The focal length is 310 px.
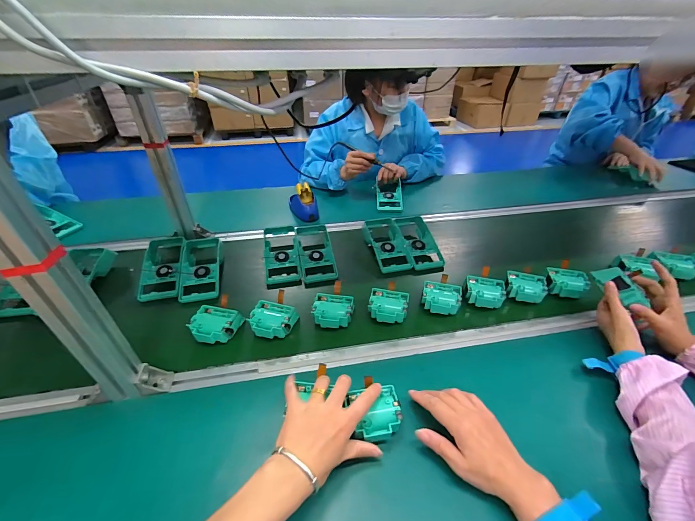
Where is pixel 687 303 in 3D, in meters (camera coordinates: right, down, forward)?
(0.770, 0.098, 0.707)

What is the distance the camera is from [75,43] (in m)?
0.267

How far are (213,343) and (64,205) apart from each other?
99.8 cm

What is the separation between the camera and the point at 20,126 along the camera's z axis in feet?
3.094

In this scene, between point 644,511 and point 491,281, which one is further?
point 491,281

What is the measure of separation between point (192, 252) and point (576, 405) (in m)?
0.851

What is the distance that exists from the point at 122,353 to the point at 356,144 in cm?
96.6

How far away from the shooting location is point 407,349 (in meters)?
0.556

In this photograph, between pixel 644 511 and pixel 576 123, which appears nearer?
pixel 644 511

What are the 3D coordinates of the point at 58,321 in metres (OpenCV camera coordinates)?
(-0.344, 0.073, 0.372)

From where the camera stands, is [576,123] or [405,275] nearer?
[405,275]

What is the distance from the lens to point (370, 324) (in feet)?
2.023

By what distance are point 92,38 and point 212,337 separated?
435 mm

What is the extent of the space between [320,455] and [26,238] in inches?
14.88

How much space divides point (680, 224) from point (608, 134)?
3.579 feet

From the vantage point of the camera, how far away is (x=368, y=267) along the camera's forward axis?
2.751ft

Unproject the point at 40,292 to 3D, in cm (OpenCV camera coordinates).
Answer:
(-34.2, 3.6, 34.7)

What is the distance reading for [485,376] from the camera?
53.1 centimetres

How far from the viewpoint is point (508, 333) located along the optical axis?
1.906 feet

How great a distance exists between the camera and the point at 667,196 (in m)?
1.106

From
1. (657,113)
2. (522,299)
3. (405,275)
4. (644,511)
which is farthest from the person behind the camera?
(657,113)

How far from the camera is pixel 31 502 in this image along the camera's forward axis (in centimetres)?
40.0

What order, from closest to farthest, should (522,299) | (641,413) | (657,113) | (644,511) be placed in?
1. (644,511)
2. (641,413)
3. (522,299)
4. (657,113)
